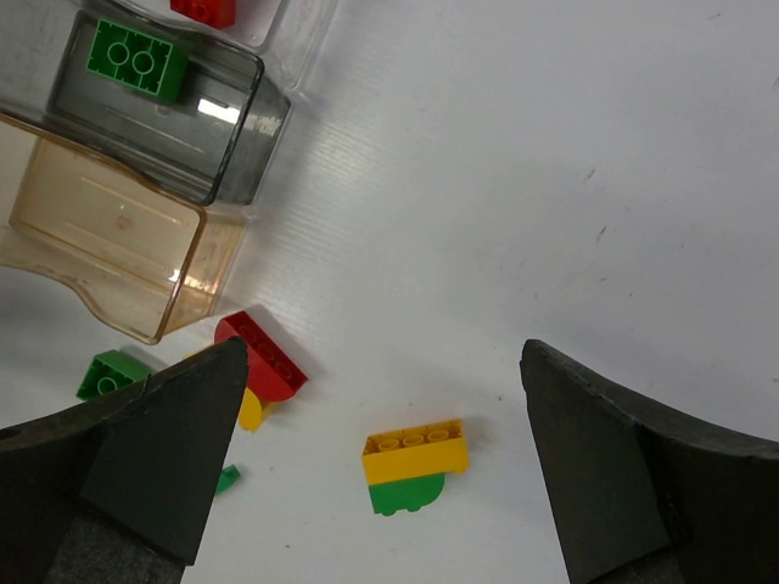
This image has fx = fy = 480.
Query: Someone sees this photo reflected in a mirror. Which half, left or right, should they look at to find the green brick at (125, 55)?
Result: right
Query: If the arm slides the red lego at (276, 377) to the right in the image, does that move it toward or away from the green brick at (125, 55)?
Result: away from
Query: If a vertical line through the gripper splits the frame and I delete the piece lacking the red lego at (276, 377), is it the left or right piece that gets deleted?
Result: right
